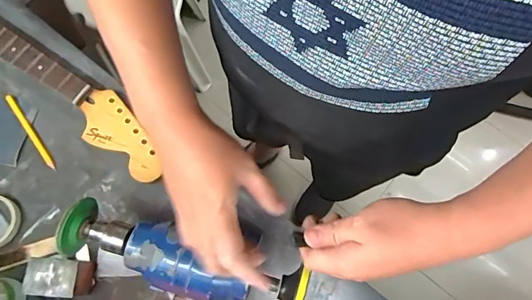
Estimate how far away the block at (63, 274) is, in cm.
59.1
